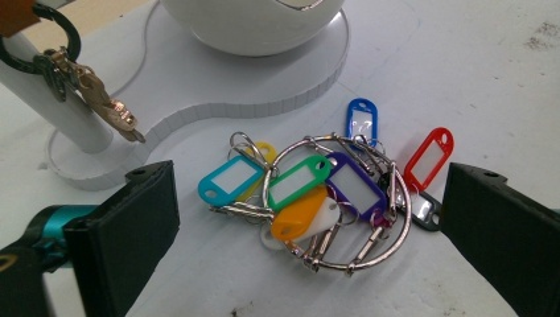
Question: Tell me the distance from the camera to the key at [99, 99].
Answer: 13.8 cm

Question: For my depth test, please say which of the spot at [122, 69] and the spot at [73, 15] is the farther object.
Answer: the spot at [73, 15]

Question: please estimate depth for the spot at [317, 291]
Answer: 15.6 cm

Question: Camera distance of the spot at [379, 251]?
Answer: 16.5 cm

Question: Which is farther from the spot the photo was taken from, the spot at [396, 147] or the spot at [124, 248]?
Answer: the spot at [396, 147]

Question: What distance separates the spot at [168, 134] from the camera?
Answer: 19.6 cm

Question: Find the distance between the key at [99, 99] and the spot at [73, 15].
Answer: 20.5 cm

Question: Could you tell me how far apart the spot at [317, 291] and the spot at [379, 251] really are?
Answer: 4.3 cm

